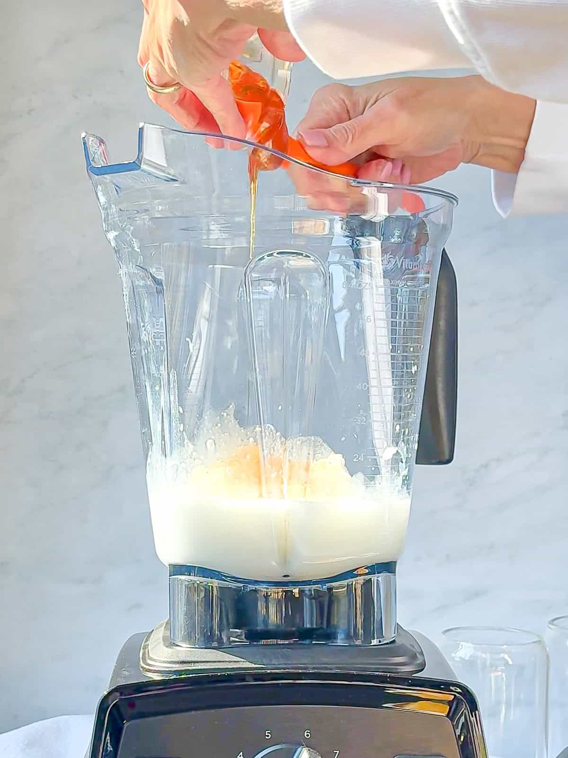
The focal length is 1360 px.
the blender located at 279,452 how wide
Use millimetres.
163 mm.
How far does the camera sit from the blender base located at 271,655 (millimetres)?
687 mm.
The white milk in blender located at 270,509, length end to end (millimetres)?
138 mm.
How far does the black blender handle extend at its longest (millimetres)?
125 mm.
